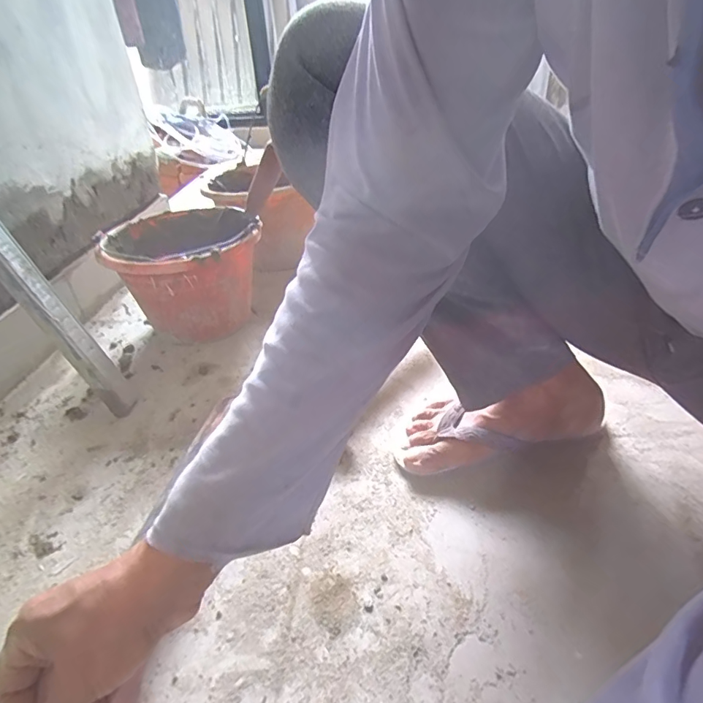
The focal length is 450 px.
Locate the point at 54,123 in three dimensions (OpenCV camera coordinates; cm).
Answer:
(-49.5, -37.9, 75.8)

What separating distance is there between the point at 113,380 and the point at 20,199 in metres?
0.317

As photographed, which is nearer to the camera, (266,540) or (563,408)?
(266,540)

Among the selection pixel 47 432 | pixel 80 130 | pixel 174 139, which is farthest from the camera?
pixel 174 139

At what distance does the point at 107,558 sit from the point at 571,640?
1.371 feet

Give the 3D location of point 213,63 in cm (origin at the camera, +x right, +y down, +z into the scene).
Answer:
(-74.3, -154.2, 243.8)

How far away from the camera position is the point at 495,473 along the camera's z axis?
0.504m

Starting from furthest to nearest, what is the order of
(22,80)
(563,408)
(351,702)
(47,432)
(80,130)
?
(80,130)
(22,80)
(47,432)
(563,408)
(351,702)

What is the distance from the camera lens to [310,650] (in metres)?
0.363

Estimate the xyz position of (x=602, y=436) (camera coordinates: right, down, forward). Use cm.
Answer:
(29.1, 9.9, 52.7)

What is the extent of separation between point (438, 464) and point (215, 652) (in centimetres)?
26.3

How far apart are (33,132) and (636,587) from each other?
0.971 m

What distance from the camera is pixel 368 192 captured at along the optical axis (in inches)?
10.18

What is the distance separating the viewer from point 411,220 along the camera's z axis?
262 millimetres

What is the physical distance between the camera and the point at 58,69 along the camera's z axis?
0.758 meters

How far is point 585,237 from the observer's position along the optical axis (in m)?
0.337

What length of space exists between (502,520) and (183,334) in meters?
0.526

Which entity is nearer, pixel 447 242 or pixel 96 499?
pixel 447 242

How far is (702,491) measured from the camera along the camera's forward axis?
461 mm

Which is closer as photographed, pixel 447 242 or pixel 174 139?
pixel 447 242

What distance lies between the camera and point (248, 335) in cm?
76.1

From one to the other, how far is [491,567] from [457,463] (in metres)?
0.107

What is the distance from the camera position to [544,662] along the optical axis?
350 millimetres
